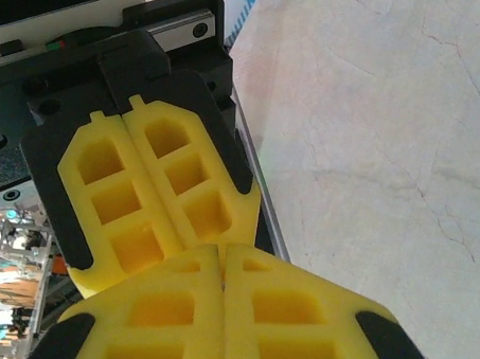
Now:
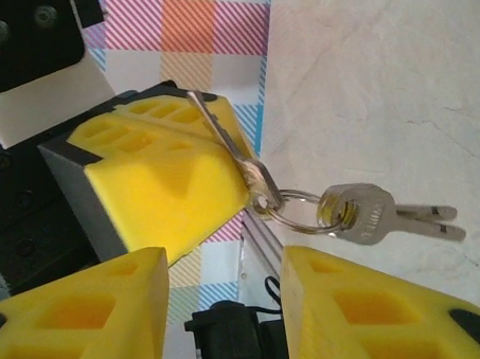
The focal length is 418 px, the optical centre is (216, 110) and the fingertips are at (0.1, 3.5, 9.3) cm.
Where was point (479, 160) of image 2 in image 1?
out of view
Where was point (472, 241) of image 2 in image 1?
[429, 174]
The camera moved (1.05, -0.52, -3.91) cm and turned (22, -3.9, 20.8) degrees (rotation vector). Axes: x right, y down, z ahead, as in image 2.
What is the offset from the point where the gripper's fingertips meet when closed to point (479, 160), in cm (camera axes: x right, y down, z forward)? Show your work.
Same point in image 1: out of view, so can't triangulate
Depth by eye ≈ 27.0 cm
Right of the camera ≈ 17.2 cm
Down from the camera ≈ 3.3 cm
From the fingertips = (right, down, depth) - fingertips = (17.2, 3.3, 27.0) - (0.1, 3.5, 9.3) = (17.1, -0.2, 17.7) cm
If I closed now, would that point be between the fingertips? no
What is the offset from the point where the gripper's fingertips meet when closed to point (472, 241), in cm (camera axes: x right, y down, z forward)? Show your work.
Same point in image 1: (429, 174)
Lens distortion: small
With the camera's turn undone = (429, 174) rotated by (-22, 3.9, -20.8) degrees = (533, 256)
Disparity in x = 533 - 472 = 61 px
Pixels from centre = 533 - 216 = 317 px
Depth = (focal length · move right - pixels from centre · move ahead) / disparity = (418 · 1.05 - 317 · (-3.91)) / 61 = (438.9 - (-1239.47)) / 61 = 1678.37 / 61 = 27.5 cm
Right of the camera ≈ 17.0 cm
Down from the camera ≈ 8.8 cm
From the fingertips = (right, down, depth) - fingertips = (17.0, 8.8, 27.5) - (0.1, 3.5, 9.3) = (16.9, 5.3, 18.2) cm
If I closed now, would that point be between the fingertips? no
